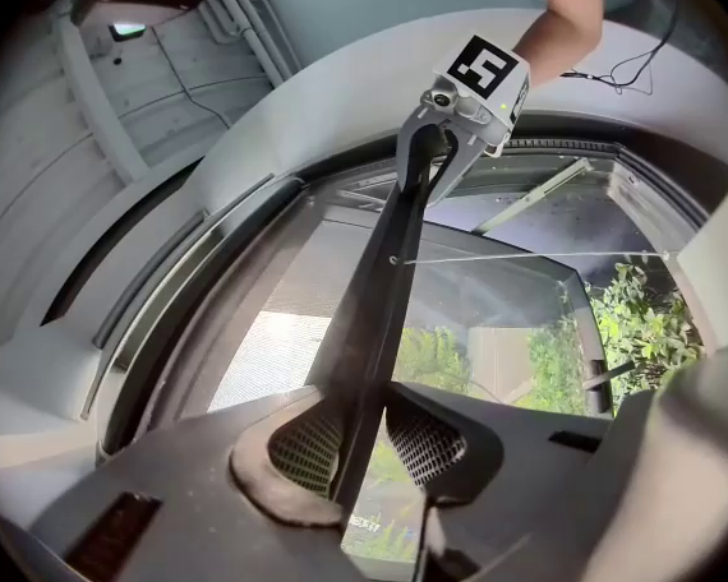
What distance is the point at column 319, row 209 from the camera at? Give it in cm. Reply in plain English.

That's 50.4 cm.

Camera-to-point at column 252, row 139 range? Give it in cm. Reply in plain English.

It's about 44.0 cm away.

What's the range from the camera to the point at column 381, row 125? Give it in cm. Reply in plain English.

Roughly 35.5 cm from the viewpoint.

